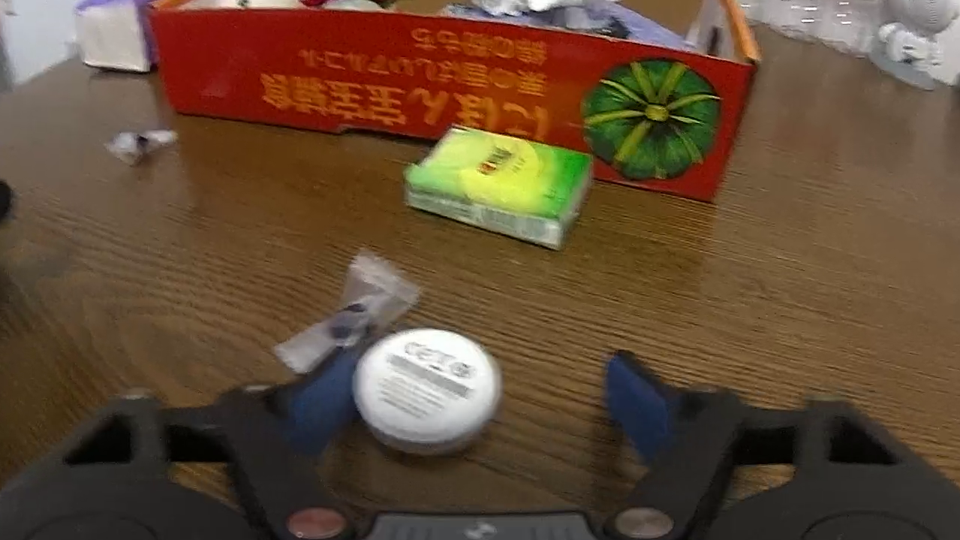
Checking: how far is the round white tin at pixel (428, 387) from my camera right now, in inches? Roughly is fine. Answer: about 6 in
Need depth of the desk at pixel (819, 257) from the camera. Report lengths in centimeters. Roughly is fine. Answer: about 22 cm
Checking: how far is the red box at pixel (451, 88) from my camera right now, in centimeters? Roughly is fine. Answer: about 25 cm
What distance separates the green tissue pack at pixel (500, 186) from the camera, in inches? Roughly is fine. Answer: about 8 in
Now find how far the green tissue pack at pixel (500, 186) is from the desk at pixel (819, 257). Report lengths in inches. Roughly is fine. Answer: about 6 in
